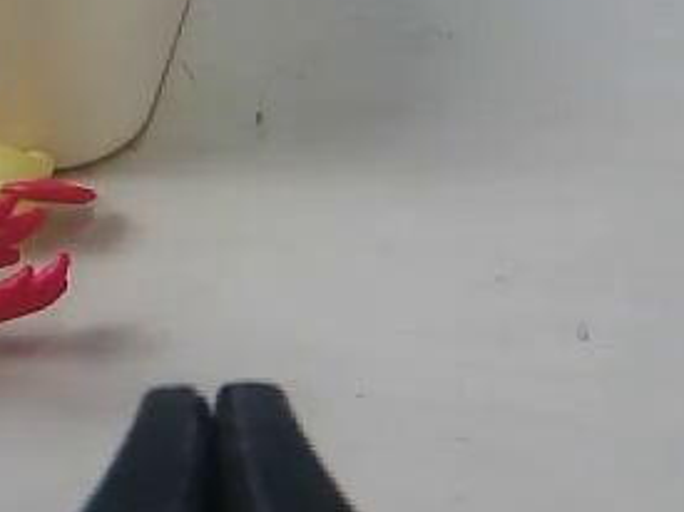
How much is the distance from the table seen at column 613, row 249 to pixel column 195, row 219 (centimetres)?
15.9
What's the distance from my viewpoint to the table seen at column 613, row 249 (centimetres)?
47.2
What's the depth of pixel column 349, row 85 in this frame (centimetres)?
57.5
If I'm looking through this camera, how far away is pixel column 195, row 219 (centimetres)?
48.7
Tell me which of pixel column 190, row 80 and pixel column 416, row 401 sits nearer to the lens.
pixel column 416, row 401
